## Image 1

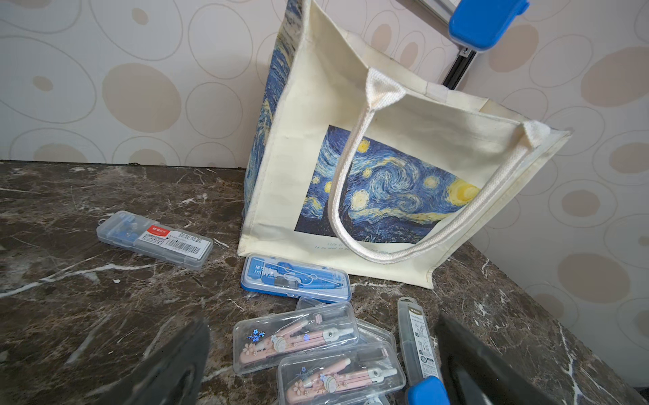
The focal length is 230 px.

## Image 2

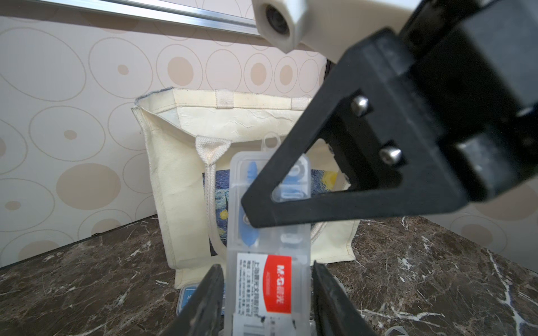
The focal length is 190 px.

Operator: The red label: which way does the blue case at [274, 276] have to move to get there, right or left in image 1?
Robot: left
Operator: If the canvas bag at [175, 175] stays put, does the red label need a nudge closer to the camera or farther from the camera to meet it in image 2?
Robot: farther
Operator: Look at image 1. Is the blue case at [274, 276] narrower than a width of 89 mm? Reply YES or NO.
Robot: YES
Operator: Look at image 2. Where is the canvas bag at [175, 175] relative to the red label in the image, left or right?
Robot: left
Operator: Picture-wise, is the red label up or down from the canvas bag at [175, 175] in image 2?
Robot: down
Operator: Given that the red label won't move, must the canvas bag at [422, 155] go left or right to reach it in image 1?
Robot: left
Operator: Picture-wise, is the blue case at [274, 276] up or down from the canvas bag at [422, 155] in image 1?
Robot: down
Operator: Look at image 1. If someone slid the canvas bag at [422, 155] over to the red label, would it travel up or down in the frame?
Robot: down
